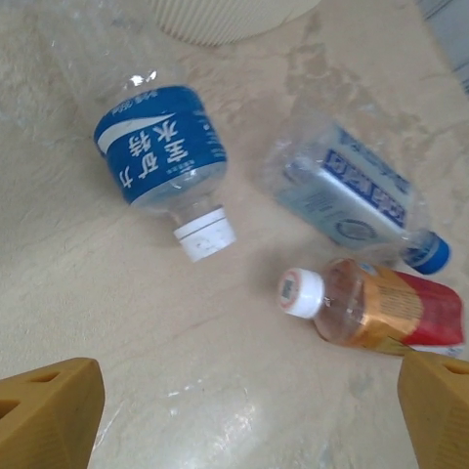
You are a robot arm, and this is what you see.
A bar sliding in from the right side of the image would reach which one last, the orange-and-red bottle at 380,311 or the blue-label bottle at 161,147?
The blue-label bottle
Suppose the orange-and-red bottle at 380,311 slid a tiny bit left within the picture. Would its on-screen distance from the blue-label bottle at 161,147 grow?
No
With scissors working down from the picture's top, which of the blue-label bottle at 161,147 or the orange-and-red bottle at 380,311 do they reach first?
The blue-label bottle
